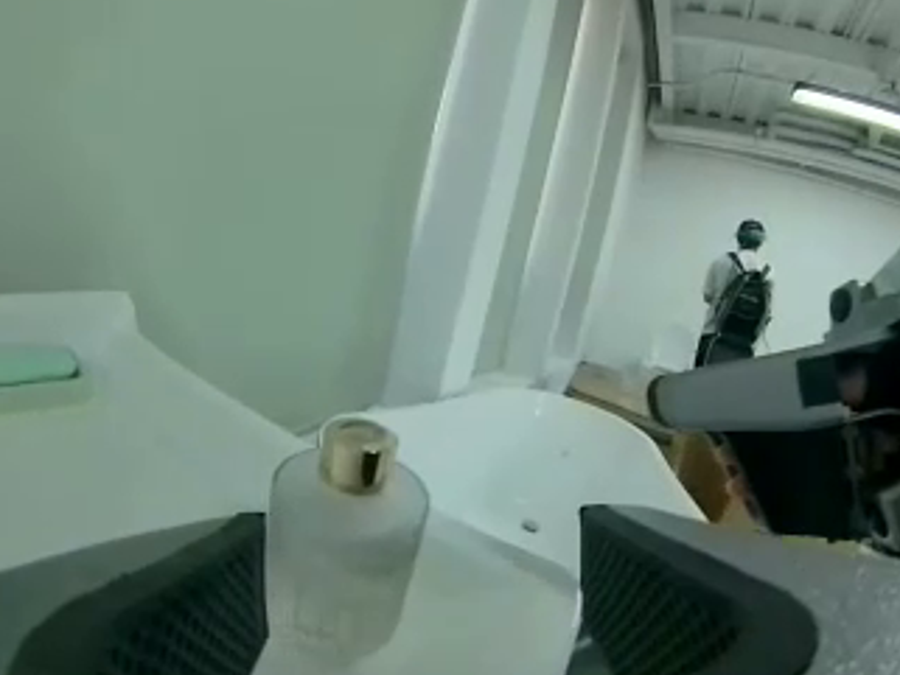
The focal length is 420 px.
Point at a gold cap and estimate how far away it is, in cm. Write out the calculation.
Location: (357, 449)
Edge pixels: (321, 456), (393, 456)
Span in pixels = 393 − 321 = 72 px
Real span ≈ 2.8 cm
Distance = focal length × real span / span in pixels = 420 × 2.8 / 72 = 16.3 cm
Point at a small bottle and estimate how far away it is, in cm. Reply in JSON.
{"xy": [346, 511], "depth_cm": 14.9}
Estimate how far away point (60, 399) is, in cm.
26.9
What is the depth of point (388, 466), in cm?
16.2
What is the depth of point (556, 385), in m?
2.162
